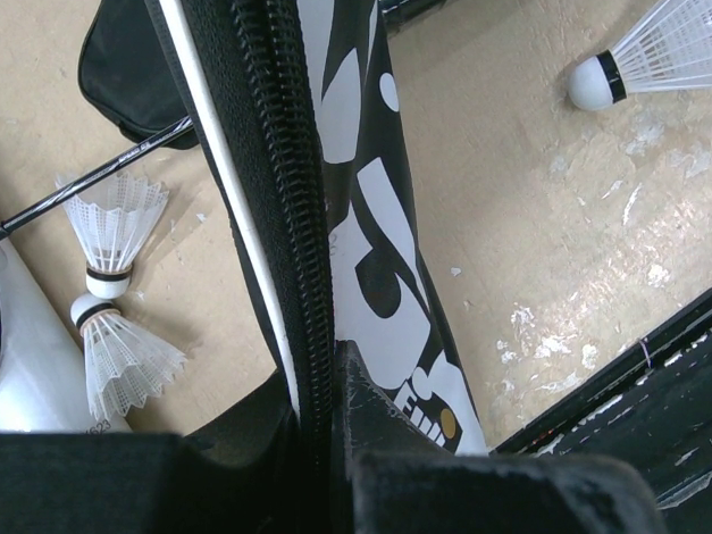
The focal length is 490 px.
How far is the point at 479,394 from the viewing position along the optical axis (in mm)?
294

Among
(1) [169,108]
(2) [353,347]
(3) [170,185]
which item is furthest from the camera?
(3) [170,185]

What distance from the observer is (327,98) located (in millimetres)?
138

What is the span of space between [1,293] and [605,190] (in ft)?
1.180

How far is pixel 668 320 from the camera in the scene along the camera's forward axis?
0.267 m

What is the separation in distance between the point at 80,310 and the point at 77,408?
2.41 inches

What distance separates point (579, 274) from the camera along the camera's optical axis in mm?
274

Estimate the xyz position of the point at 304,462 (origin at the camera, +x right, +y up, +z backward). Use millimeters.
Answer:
(-9, -35, -87)

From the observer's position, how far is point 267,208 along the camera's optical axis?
82 mm

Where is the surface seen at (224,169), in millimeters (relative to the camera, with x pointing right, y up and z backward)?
(-21, 16, -79)

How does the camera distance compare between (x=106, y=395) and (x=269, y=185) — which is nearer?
(x=269, y=185)

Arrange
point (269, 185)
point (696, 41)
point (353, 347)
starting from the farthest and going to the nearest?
point (696, 41), point (353, 347), point (269, 185)

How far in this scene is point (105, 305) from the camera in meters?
0.318

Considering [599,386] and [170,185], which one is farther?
[170,185]

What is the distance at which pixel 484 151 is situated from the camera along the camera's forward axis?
0.276 m

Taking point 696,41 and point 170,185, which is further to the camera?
point 170,185

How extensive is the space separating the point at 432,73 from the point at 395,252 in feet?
0.462

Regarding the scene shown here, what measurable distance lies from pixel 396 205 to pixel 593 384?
6.83 inches

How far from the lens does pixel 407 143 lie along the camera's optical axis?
0.929 ft

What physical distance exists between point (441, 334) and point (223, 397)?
179mm

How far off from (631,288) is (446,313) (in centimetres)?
10.3

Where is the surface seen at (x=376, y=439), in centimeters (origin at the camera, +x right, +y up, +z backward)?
(0.3, -2.8, -8.0)

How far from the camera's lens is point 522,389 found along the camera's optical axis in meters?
0.288
